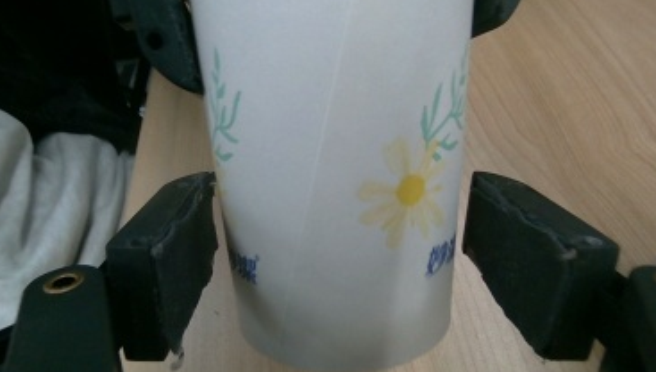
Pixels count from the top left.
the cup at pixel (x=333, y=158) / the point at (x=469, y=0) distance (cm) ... 3.9
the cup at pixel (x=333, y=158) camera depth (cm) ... 7.1
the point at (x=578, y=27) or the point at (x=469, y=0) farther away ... point at (x=578, y=27)
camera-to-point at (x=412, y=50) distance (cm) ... 6.7
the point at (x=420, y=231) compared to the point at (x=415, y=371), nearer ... point at (x=420, y=231)
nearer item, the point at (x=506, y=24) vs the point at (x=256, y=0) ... point at (x=256, y=0)
